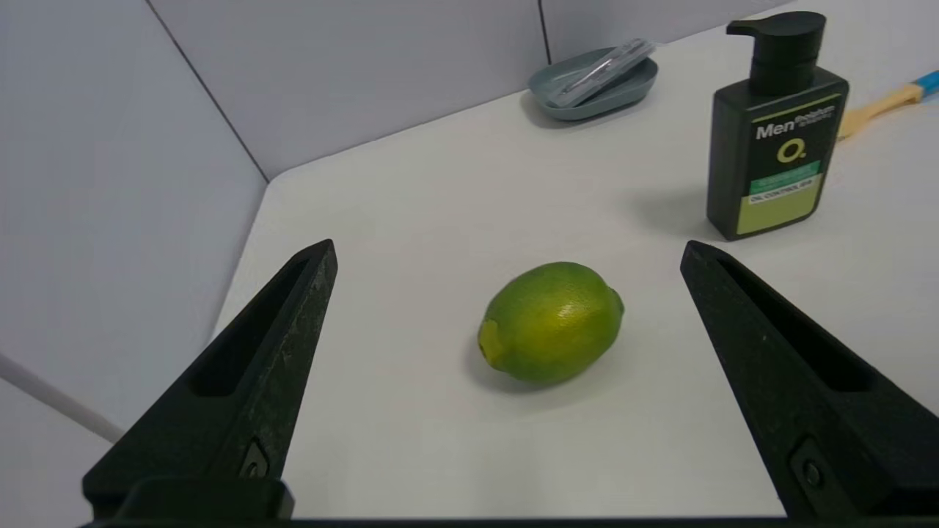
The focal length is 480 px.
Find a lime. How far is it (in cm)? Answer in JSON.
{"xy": [549, 328], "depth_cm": 25.3}
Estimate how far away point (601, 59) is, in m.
0.550
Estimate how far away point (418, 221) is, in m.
0.460
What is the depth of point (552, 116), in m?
0.516
